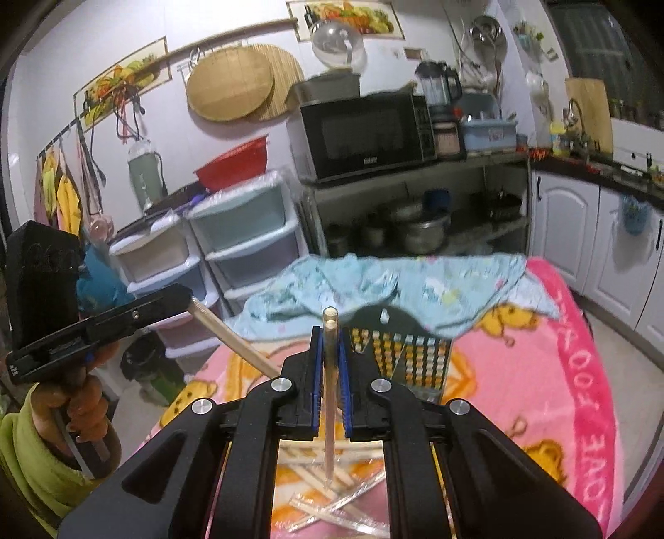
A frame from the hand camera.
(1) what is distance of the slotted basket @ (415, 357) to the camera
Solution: roughly 29.9cm
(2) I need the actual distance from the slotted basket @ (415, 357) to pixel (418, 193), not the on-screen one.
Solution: roughly 114.1cm
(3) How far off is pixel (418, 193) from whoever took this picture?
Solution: roughly 124.6cm
